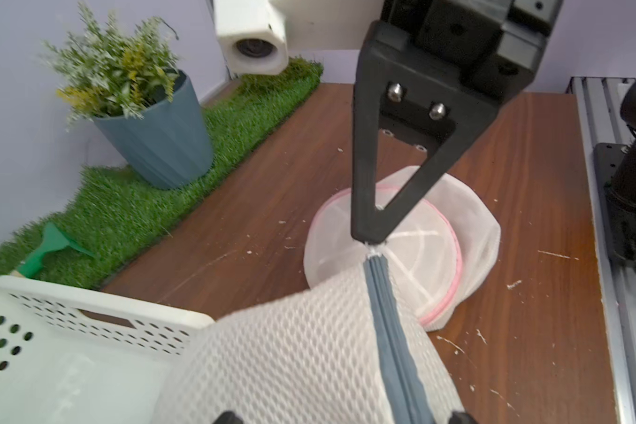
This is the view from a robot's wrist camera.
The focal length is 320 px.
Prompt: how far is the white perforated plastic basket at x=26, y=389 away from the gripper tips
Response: ~38.4 centimeters

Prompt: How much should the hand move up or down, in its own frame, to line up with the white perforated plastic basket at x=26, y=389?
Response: down: 17.2 centimeters

